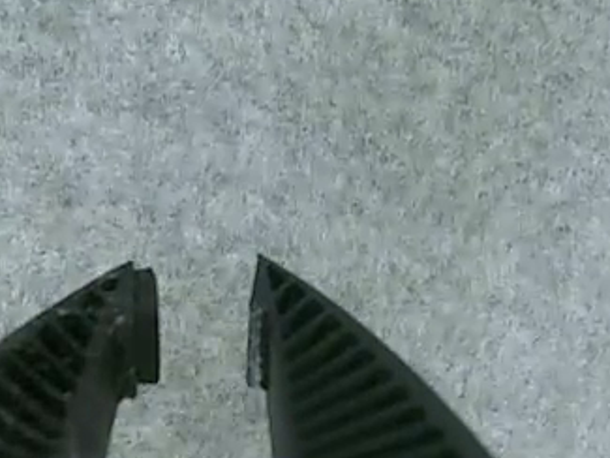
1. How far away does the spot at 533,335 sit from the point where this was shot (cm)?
29.5
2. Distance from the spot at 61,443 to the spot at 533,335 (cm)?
22.4
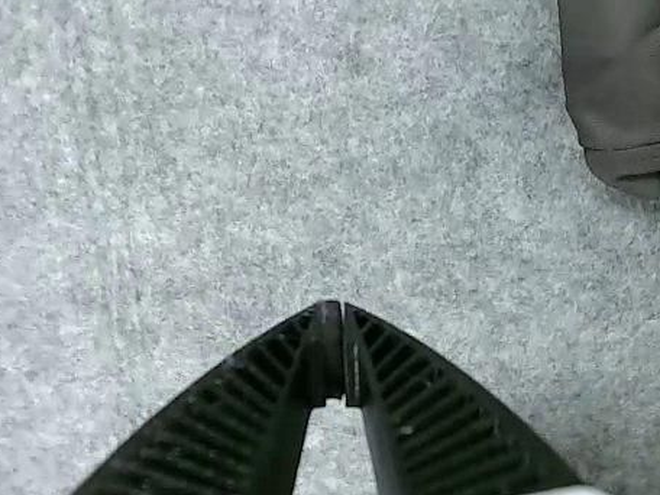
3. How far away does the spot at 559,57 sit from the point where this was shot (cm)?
21.4
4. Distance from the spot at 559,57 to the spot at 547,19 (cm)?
1.3
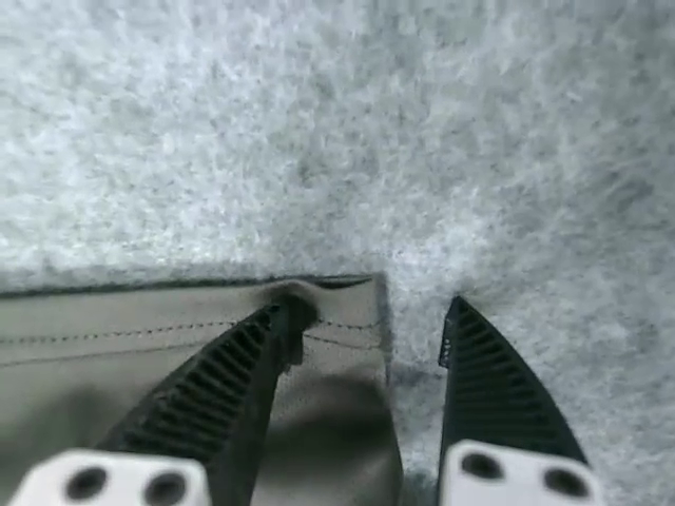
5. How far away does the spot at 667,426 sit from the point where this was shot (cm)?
14.2
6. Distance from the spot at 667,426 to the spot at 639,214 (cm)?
7.9
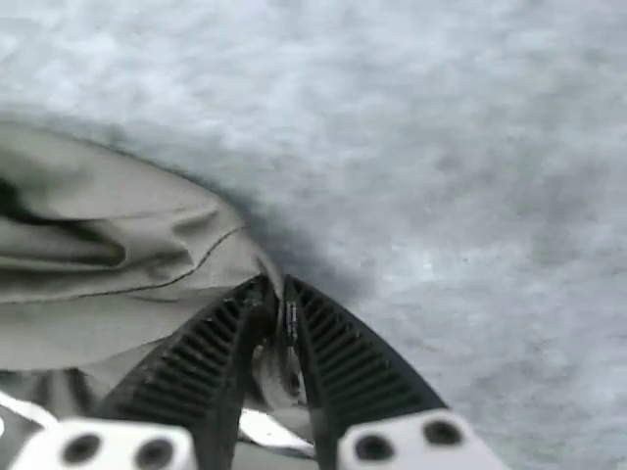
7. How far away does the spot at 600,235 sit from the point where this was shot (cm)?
13.6
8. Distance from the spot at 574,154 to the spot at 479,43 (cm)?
4.2
